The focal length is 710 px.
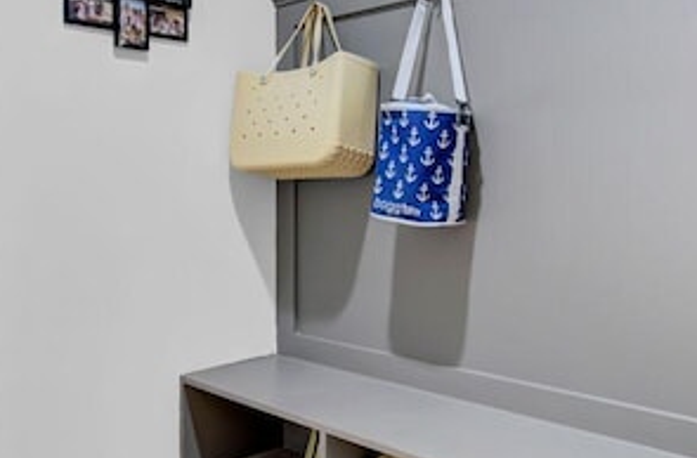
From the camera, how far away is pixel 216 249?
2.38 meters

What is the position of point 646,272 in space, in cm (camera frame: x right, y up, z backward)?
(69, -10, -178)

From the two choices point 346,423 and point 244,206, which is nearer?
point 346,423

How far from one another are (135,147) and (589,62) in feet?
4.23

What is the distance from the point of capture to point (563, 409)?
191 cm

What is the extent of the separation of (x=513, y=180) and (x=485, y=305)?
1.16 feet

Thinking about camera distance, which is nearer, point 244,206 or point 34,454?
point 34,454

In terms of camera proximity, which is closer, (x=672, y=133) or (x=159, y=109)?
(x=672, y=133)

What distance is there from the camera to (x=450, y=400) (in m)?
2.10

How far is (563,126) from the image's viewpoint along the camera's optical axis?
1.90 m

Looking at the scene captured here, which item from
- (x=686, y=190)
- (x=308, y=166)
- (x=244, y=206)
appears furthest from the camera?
(x=244, y=206)

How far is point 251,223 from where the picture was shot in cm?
250

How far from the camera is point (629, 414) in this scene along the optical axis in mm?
1802

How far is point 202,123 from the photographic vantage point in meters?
2.32

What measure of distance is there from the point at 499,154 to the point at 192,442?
1325mm

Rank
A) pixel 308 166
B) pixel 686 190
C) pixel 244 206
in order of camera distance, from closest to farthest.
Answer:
pixel 686 190, pixel 308 166, pixel 244 206

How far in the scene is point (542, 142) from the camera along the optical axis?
6.35 ft

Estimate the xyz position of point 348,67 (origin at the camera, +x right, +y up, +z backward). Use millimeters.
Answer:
(-8, 467, -2059)

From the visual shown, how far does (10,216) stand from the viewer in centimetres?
184

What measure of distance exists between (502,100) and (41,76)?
1273 mm

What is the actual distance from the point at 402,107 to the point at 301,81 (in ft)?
1.21

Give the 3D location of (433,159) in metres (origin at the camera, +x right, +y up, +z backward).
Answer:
(0.21, 0.18, -1.90)

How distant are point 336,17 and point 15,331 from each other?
1.40 metres
